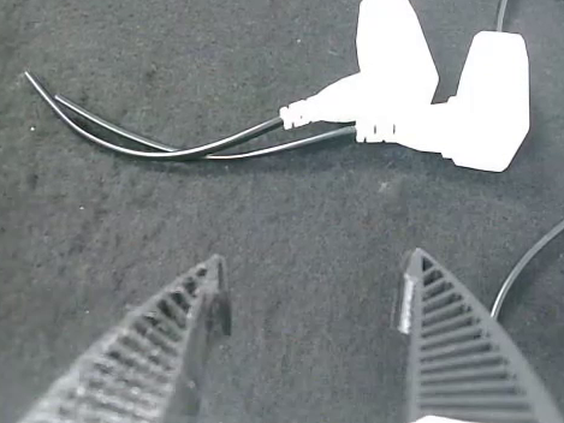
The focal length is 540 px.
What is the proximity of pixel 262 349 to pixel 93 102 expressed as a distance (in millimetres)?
127

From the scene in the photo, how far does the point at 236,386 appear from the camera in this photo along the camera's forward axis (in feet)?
0.604

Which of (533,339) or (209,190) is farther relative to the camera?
(209,190)

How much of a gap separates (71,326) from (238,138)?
92 mm

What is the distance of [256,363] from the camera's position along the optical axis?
7.35 inches

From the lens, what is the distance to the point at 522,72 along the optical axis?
0.655 feet

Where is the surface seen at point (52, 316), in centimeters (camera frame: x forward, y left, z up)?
(19.6, 8.2, -3.8)

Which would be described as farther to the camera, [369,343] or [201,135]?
[201,135]

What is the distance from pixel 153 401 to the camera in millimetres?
88

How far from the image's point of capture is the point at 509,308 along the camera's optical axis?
0.190 metres

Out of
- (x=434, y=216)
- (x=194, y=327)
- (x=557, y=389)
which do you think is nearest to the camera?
(x=194, y=327)

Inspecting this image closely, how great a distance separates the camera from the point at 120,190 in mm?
215

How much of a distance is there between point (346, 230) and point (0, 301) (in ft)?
0.425

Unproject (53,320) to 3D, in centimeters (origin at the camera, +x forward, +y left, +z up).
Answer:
(19.6, 8.2, -3.9)

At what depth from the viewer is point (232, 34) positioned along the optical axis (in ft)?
0.796

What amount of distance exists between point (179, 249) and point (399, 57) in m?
0.109

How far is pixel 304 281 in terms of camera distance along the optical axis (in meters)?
0.197

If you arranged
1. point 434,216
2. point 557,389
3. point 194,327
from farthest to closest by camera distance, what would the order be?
point 434,216 > point 557,389 > point 194,327

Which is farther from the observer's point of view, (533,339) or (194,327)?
(533,339)

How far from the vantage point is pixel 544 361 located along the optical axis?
0.601 ft

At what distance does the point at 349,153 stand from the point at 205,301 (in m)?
0.120

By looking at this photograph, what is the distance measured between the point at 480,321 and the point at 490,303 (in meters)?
0.087

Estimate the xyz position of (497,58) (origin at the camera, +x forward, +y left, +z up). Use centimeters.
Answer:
(20.2, -7.9, 5.7)
